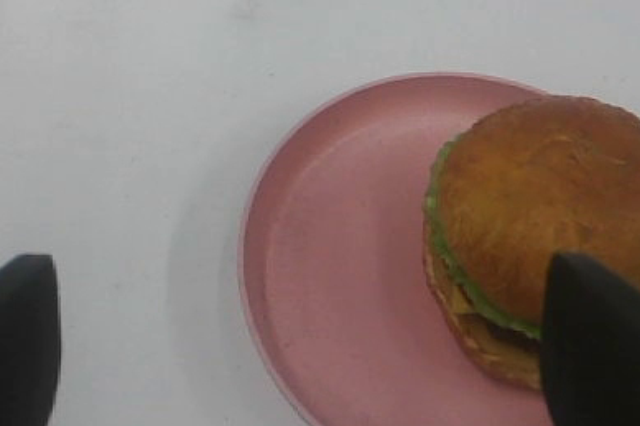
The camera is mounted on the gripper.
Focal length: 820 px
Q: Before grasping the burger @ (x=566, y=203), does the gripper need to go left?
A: no
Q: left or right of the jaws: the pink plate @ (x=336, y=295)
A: It's right for the pink plate @ (x=336, y=295).
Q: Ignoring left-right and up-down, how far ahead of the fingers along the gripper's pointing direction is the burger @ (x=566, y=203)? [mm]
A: Approximately 166 mm.
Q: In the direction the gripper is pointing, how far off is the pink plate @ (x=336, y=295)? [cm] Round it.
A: Looks like 22 cm.
